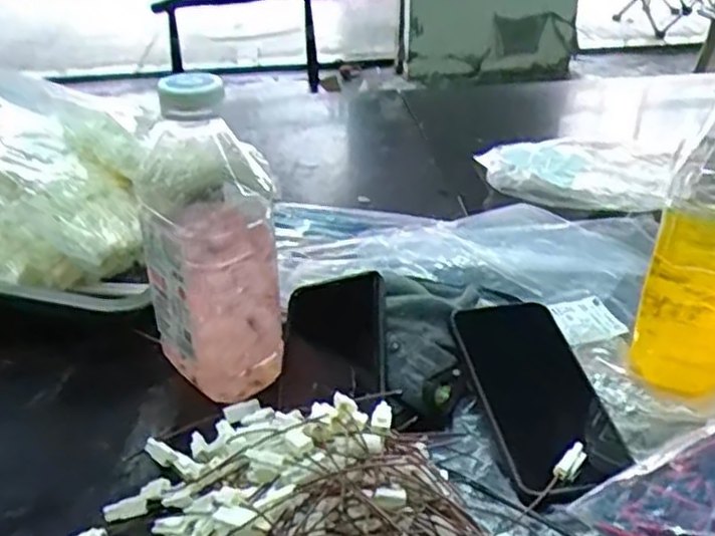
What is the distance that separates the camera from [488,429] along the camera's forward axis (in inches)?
19.39

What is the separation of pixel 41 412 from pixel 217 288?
0.582ft

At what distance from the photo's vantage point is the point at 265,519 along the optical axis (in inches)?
14.09

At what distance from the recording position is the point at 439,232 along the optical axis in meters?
0.714

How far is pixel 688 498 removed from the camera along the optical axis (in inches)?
15.91

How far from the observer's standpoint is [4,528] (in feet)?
1.470

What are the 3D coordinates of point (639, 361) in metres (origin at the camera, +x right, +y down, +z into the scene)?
(0.208, 0.069, 0.547)

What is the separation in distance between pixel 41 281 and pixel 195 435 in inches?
8.59

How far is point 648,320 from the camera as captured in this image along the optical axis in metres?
0.534

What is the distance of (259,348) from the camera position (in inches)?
21.00

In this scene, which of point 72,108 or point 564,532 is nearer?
point 564,532

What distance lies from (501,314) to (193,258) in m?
0.238

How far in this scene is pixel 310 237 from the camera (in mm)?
742

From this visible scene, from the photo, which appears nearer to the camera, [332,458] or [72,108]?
[332,458]

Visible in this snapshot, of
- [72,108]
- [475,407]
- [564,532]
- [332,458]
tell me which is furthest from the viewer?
[72,108]

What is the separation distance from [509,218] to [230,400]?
0.365 m

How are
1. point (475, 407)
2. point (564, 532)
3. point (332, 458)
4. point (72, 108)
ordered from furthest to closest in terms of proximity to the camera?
point (72, 108) > point (475, 407) > point (564, 532) > point (332, 458)

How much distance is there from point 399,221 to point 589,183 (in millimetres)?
202

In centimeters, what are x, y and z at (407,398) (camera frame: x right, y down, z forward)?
(3.3, 8.6, 48.5)

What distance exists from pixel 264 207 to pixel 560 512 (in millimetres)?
266

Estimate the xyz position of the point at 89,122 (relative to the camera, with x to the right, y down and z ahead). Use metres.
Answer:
(-0.242, -0.131, 0.669)

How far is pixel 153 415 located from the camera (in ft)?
1.757

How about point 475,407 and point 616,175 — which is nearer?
point 475,407
